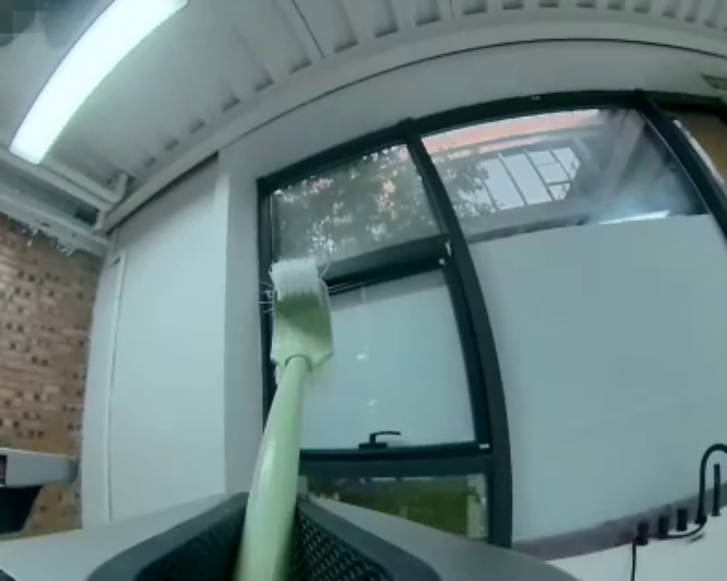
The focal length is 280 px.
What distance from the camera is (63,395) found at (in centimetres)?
106.5

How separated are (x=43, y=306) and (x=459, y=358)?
2556 mm

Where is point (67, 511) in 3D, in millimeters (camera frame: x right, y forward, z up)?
(-1835, 757, -1406)

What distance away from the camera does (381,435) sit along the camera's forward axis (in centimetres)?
116.6

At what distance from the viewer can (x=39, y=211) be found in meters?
1.128

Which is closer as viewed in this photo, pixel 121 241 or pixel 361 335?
pixel 361 335

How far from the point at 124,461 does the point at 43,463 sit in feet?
5.020

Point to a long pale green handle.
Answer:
[259,568]

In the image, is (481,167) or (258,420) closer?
(258,420)

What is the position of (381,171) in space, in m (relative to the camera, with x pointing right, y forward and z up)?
(0.135, 1.773, 0.730)

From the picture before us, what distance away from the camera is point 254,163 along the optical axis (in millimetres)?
1814

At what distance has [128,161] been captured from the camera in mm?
1595

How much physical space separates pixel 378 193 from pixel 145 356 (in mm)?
1643

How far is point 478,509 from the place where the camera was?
3.338 feet

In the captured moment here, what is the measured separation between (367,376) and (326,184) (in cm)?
123.3

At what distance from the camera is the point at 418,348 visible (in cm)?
132.2

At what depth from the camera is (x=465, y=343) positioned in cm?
128.1
